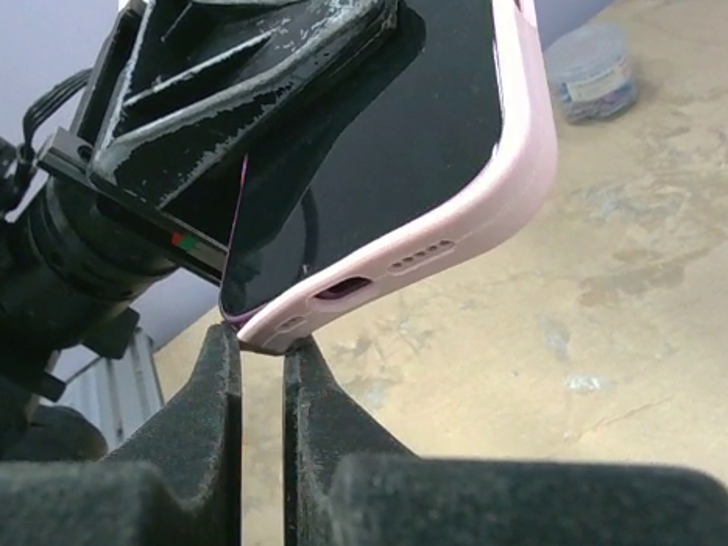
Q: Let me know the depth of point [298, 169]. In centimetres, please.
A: Close to 14.1 centimetres.
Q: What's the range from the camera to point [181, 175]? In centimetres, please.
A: Point [181, 175] sits about 16.4 centimetres away.
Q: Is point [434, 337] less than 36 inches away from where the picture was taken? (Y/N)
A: Y
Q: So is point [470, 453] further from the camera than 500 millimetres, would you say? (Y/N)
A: N
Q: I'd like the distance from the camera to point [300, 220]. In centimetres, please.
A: About 13.0 centimetres.
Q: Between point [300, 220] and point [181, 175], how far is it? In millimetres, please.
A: About 50 millimetres apart.
